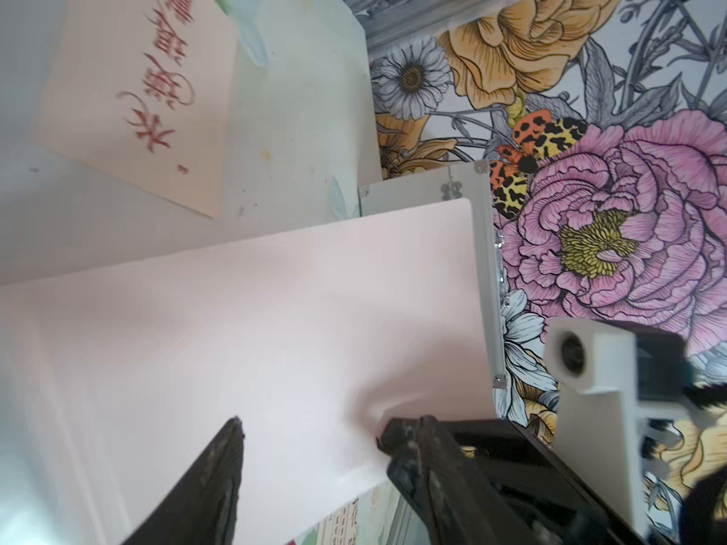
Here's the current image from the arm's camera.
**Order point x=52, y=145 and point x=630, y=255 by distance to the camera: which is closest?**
Point x=52, y=145

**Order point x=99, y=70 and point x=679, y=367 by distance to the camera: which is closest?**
Point x=99, y=70

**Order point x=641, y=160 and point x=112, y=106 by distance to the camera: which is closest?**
Point x=112, y=106

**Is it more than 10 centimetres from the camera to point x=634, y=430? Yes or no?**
Yes

